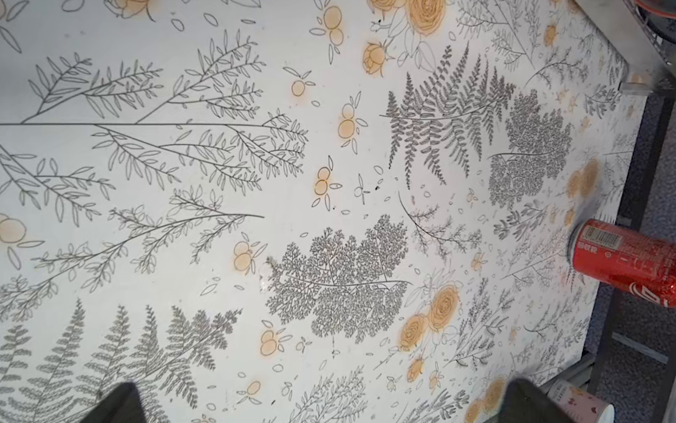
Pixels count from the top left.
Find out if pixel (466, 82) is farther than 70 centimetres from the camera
no

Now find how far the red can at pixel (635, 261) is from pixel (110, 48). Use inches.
Looks like 21.0 inches.

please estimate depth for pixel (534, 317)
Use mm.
Roughly 515 millimetres from the viewpoint.

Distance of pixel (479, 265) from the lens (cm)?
Approximately 39.8 centimetres.

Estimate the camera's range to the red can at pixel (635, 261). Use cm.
That's 47.2 centimetres.

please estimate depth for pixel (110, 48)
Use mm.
It's 157 millimetres away.

